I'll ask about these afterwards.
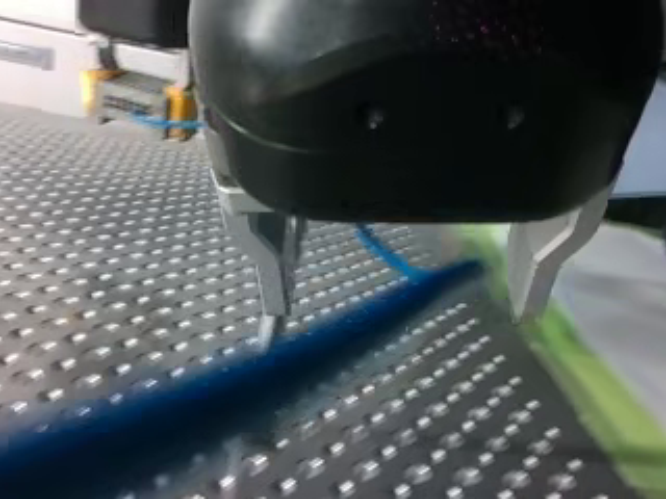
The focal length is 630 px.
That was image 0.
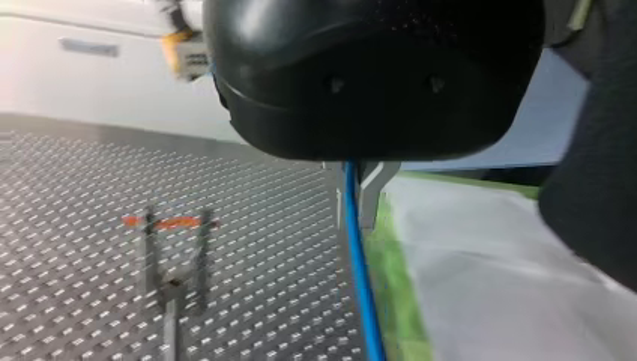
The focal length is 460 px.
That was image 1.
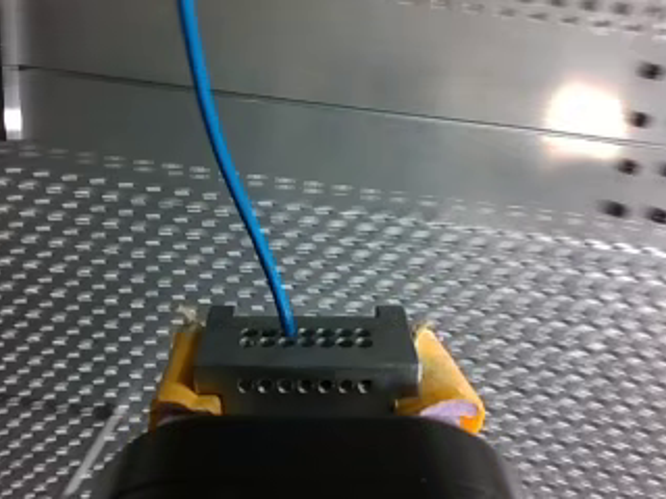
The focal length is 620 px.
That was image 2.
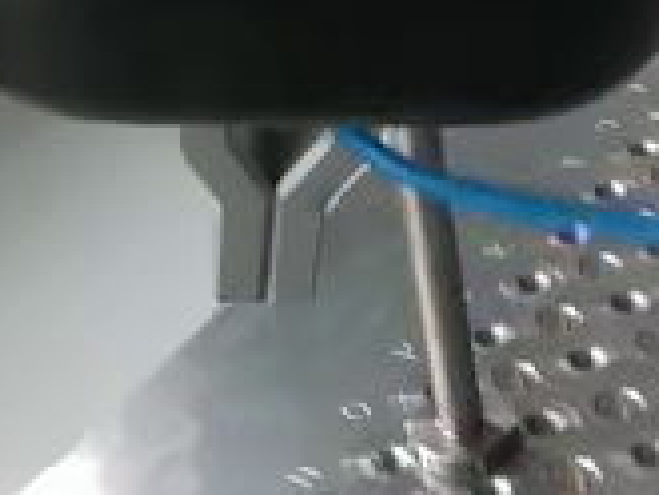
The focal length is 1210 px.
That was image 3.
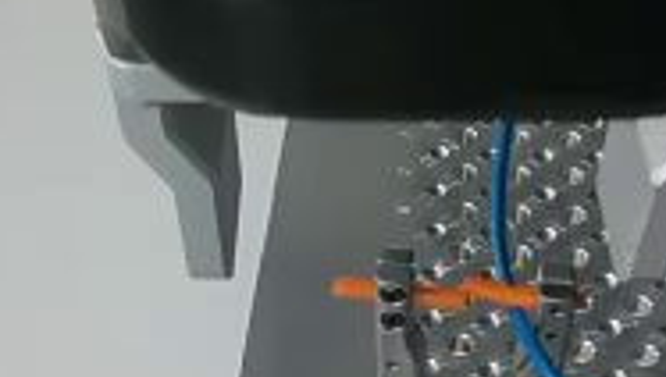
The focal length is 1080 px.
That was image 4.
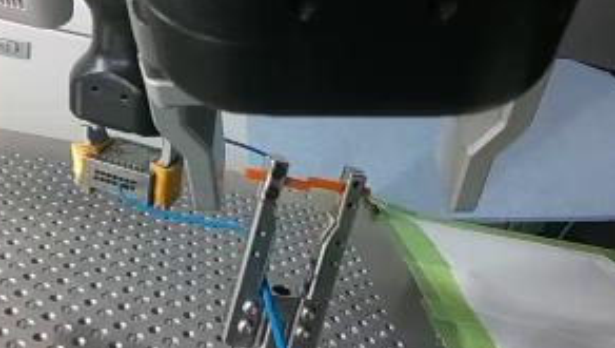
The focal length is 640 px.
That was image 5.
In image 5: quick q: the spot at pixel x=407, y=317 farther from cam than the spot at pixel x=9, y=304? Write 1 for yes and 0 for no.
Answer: 1
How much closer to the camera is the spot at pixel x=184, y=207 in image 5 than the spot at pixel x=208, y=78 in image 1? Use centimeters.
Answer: 54.2 centimetres.
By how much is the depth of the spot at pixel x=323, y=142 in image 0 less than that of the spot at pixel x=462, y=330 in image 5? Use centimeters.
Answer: 39.1 centimetres.
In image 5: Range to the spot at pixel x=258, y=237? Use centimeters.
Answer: 19.3 centimetres.
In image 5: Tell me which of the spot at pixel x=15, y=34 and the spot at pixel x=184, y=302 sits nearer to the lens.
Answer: The spot at pixel x=184, y=302.
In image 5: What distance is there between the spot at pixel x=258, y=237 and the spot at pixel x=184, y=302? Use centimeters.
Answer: 23.6 centimetres.
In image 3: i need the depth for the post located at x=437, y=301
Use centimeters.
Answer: 20.8 centimetres.
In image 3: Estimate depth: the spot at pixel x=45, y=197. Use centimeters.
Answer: 186.2 centimetres.
